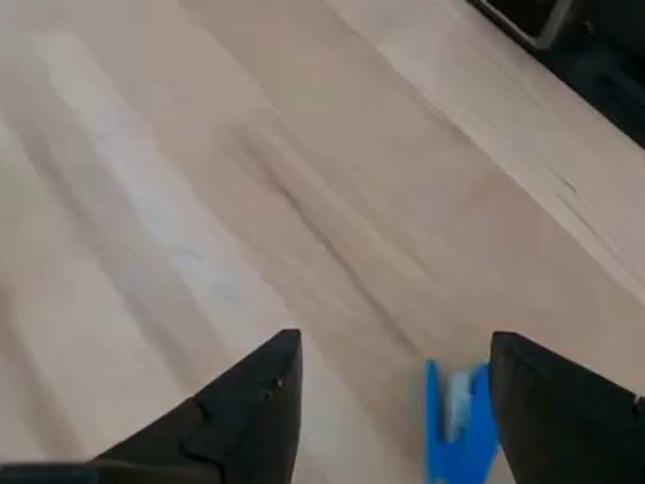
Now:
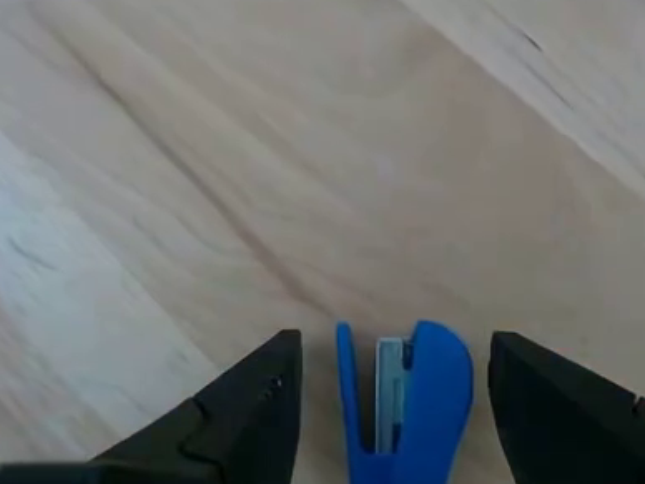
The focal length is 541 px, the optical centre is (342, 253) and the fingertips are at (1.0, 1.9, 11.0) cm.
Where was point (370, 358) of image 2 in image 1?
[444, 384]
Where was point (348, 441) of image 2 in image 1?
[428, 435]
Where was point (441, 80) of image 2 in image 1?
[507, 208]
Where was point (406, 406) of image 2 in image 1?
[471, 417]
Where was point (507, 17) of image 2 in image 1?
[556, 169]
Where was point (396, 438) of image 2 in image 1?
[462, 435]
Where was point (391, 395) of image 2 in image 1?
[460, 409]
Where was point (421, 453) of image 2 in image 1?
[475, 445]
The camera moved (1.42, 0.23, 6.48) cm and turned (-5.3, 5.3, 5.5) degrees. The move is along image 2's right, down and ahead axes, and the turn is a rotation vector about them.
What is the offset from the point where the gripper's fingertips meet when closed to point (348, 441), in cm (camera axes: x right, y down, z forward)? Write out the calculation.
Match in image 1: (428, 435)
Lens distortion: small
With the camera's turn undone = (428, 435) rotated by (5.3, -5.3, -5.5) degrees = (390, 373)
Shift in y = 373 - 441 = -68 px
Pixels from centre = 373 - 253 = 120 px
Depth = (focal length · move down - pixels from centre · move ahead) / shift = (541 · 0.23 - 120 · 6.48) / (-68) = (124.43 - 777.6) / (-68) = -653.17 / (-68) = 9.6 cm
Right of the camera = (x - centre x) · depth / focal length = (348 - 342) · 9.6 / 541 = 0.1 cm
Down from the camera = (y - centre y) · depth / focal length = (441 - 253) · 9.6 / 541 = 3.3 cm
Offset = (right, down, depth) - fingertips = (0.1, 3.3, 9.6) - (1.0, 1.9, 11.0) = (-0.9, 1.4, -1.4) cm
If I closed now, would that point be between the fingertips? yes
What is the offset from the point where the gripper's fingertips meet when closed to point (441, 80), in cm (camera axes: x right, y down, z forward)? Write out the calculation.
Match in image 1: (507, 208)
Lens distortion: small
With the camera's turn undone = (507, 208) rotated by (5.3, -5.3, -5.5) degrees = (448, 146)
Shift in y = 146 - 80 = 66 px
Pixels from centre = 146 - 253 = -107 px
Depth = (focal length · move down - pixels from centre · move ahead) / shift = (541 · 0.23 - (-107) · 6.48) / 66 = (124.43 - (-693.36)) / 66 = 817.79 / 66 = 12.4 cm
Right of the camera = (x - centre x) · depth / focal length = (441 - 342) · 12.4 / 541 = 2.3 cm
Down from the camera = (y - centre y) · depth / focal length = (80 - 253) · 12.4 / 541 = -4.0 cm
Offset = (right, down, depth) - fingertips = (2.3, -4.0, 12.4) - (1.0, 1.9, 11.0) = (1.3, -5.9, 1.4) cm
If I closed now, would that point be between the fingertips? no
